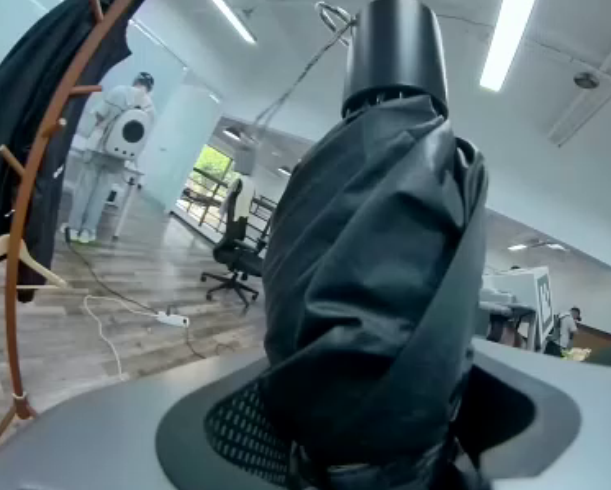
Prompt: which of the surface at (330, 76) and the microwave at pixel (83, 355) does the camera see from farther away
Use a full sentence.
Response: I don't see any microwave in this image.

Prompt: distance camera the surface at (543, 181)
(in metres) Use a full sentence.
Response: The estimated depth of the surface at (543, 181) from the camera is 2.2 metres.

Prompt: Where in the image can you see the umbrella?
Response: (371, 279)

